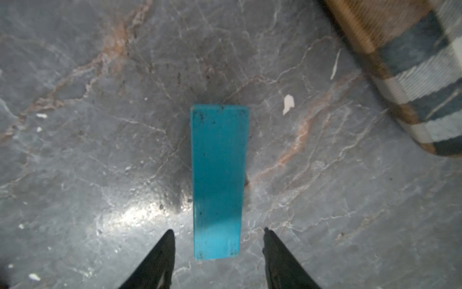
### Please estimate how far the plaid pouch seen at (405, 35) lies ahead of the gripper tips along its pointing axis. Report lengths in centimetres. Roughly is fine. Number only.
2

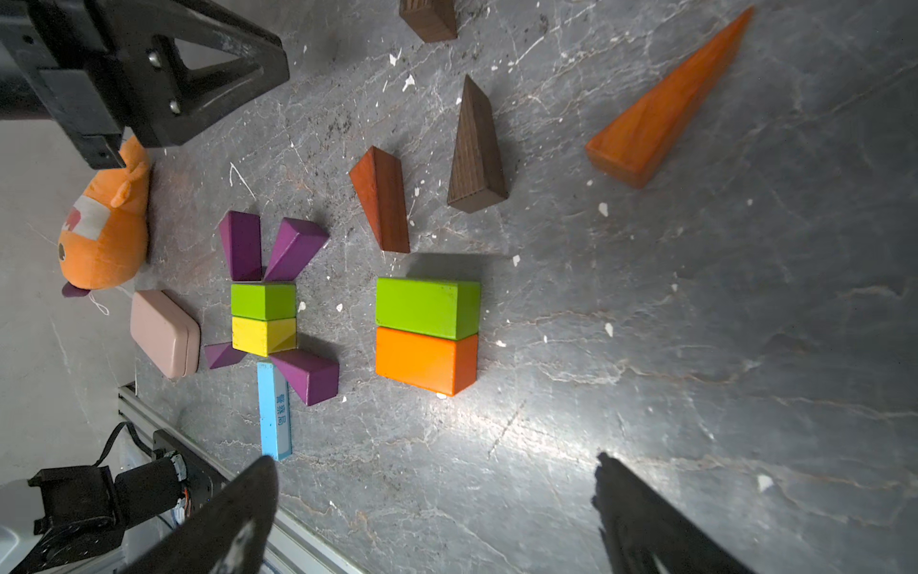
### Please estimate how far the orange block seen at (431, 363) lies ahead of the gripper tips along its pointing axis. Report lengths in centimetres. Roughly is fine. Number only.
9

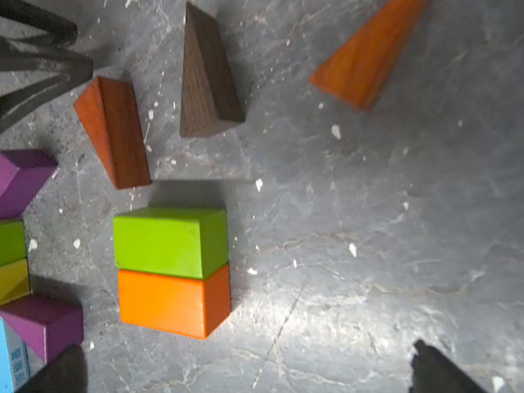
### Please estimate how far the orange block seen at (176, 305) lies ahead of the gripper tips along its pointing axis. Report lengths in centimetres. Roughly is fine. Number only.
7

